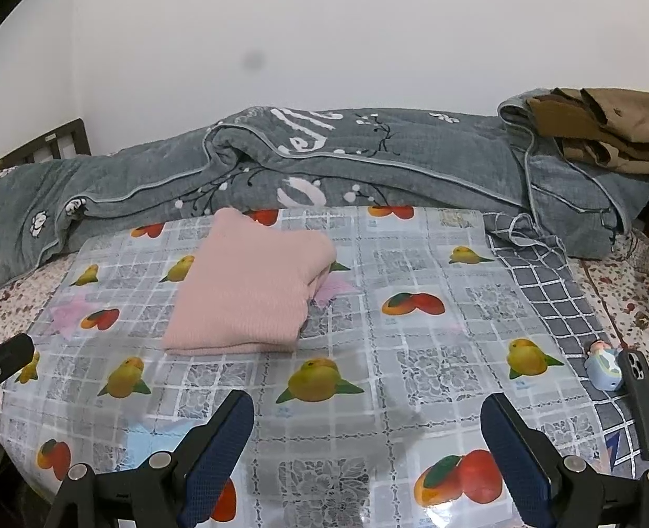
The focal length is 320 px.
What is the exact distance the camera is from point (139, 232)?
0.60 meters

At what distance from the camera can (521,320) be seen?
36.5 cm

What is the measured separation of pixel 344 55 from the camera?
0.79 meters

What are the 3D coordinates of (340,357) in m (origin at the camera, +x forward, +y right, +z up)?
(0.346, 0.017, -0.102)

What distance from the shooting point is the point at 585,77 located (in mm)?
631

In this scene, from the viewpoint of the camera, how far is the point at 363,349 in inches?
13.70

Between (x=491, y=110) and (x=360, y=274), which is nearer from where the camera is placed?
(x=360, y=274)

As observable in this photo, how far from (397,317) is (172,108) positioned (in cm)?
103.8

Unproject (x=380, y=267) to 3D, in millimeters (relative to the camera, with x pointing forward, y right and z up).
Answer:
(497, 87, -5)

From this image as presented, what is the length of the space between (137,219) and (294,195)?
0.36 metres

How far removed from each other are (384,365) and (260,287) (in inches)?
7.01

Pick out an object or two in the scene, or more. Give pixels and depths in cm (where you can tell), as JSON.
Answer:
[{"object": "brown jacket", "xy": [623, 126]}, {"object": "small figurine", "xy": [603, 367], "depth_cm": 25.7}, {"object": "dark phone", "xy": [644, 403]}]

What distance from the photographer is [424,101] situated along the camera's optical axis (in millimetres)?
812

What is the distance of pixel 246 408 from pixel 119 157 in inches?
35.88

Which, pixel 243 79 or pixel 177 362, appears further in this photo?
pixel 243 79

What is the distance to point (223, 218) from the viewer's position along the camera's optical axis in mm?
557

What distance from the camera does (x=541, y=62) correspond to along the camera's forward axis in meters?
0.66

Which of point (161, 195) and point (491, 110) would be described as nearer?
point (161, 195)
